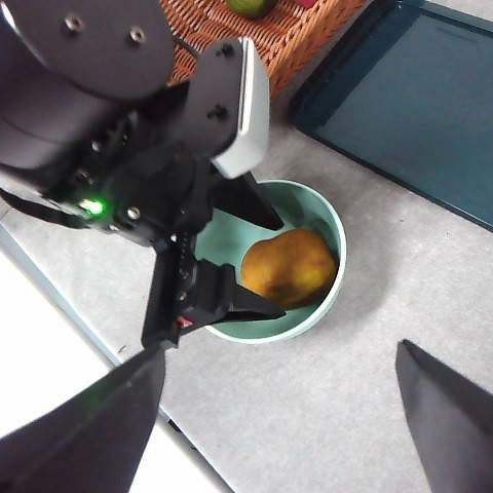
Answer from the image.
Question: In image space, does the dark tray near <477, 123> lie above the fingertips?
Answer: yes

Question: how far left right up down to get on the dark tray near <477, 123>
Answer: 154mm to the right / 29mm up

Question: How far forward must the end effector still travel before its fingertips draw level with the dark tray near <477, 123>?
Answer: about 268mm

